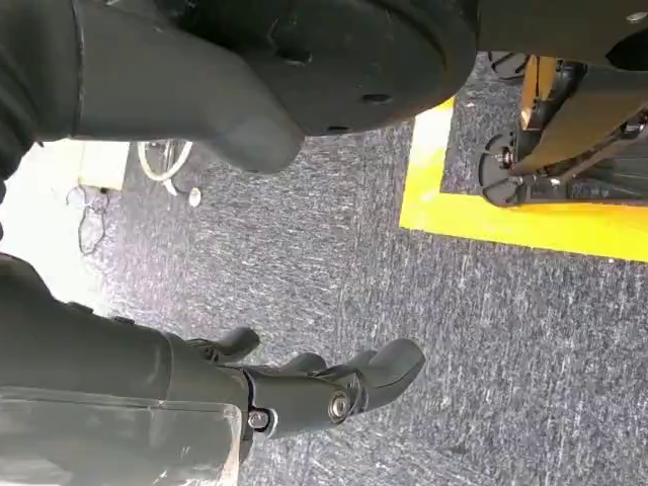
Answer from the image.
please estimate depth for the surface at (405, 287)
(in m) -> The surface at (405, 287) sits about 0.685 m away.
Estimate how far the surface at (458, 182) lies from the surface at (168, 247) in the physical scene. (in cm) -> It's about 86.3 cm.
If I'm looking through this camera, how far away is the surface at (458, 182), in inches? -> Approximately 24.9 in.
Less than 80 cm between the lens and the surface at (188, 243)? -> no
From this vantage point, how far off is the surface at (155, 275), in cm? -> I'd estimate 126.7 cm.
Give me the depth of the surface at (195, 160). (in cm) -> Close to 113.6 cm.
